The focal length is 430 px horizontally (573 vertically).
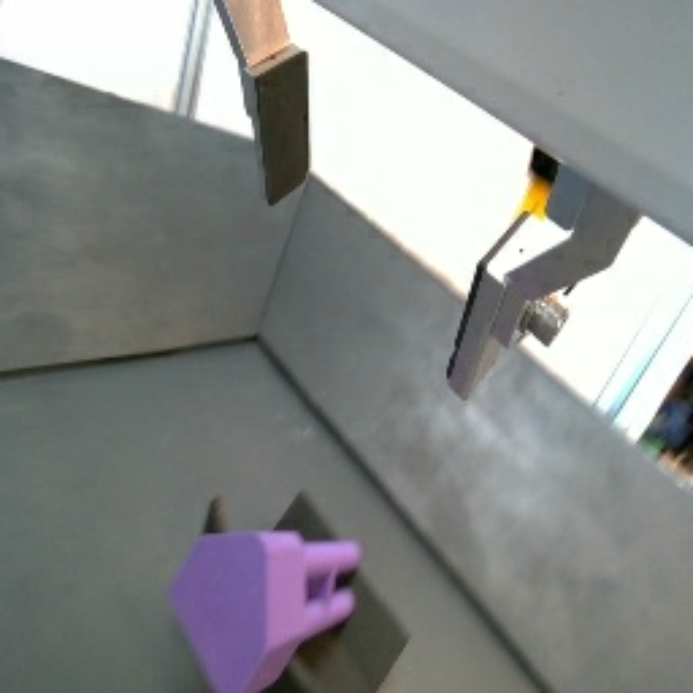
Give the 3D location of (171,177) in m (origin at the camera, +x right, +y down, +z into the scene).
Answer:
(-0.189, -0.146, 0.478)

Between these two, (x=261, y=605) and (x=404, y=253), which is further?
(x=404, y=253)

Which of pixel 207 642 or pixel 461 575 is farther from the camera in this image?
pixel 461 575

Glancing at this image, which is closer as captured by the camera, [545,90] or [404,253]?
[545,90]

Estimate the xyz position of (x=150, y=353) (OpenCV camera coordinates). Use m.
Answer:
(-0.201, 0.003, 0.452)

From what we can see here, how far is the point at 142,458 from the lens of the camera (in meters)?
0.359

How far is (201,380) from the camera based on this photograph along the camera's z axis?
463 mm

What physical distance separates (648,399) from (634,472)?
0.571 feet

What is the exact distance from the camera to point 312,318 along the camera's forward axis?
55.4cm

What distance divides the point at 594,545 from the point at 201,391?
40.8 centimetres

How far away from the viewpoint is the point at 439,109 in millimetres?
604

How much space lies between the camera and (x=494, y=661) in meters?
0.371

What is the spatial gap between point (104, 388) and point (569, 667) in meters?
0.462

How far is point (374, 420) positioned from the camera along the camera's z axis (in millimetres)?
484

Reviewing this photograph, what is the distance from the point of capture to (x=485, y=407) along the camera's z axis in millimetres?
471

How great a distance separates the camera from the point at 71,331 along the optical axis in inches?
15.28

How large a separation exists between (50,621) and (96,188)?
0.983ft

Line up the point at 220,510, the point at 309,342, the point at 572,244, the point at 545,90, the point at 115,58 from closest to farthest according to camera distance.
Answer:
the point at 545,90 < the point at 572,244 < the point at 220,510 < the point at 309,342 < the point at 115,58

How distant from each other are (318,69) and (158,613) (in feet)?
2.179

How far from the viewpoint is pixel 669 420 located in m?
1.100

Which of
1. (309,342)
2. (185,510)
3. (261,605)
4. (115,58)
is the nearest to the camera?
(261,605)

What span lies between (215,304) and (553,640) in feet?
1.435

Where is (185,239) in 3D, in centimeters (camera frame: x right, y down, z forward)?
(-17.5, -9.5, 48.5)
